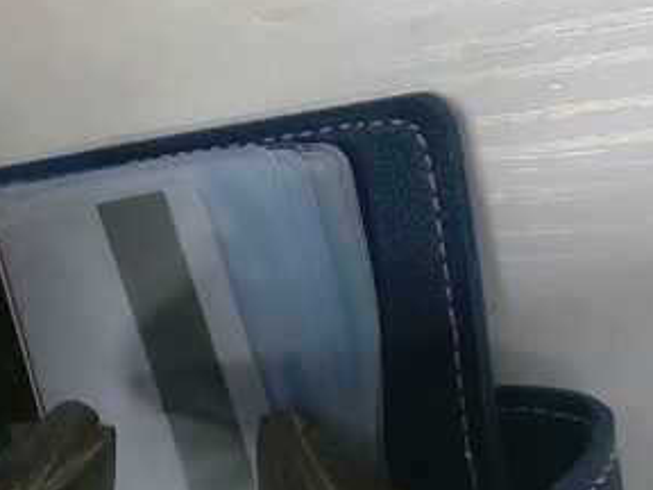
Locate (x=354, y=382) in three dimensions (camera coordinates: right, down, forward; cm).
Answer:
(0.4, 2.0, 14.2)

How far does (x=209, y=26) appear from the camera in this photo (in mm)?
139

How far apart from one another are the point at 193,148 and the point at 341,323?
3.4 cm

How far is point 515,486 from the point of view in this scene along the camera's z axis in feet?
0.444

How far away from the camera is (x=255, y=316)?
0.482 feet

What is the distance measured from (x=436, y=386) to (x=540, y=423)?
0.014 meters

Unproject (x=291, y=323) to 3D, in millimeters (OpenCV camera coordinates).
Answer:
(-6, 12, 144)

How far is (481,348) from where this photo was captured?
131 millimetres

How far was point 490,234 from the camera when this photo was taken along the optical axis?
130 mm

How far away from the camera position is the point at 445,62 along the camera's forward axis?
0.414ft

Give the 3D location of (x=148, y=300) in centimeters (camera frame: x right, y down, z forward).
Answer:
(-2.9, 0.9, 15.5)

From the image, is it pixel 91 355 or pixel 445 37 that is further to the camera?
pixel 91 355

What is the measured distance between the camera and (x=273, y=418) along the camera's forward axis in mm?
136

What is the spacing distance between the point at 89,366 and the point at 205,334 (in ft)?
0.086

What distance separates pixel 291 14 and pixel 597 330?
0.187 ft

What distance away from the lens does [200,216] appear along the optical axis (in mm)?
146

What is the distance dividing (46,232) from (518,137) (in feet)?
0.260

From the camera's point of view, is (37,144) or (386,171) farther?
(37,144)

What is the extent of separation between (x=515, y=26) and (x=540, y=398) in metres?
0.047

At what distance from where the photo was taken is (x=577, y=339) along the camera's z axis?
13.0 centimetres

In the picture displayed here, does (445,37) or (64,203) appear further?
(64,203)
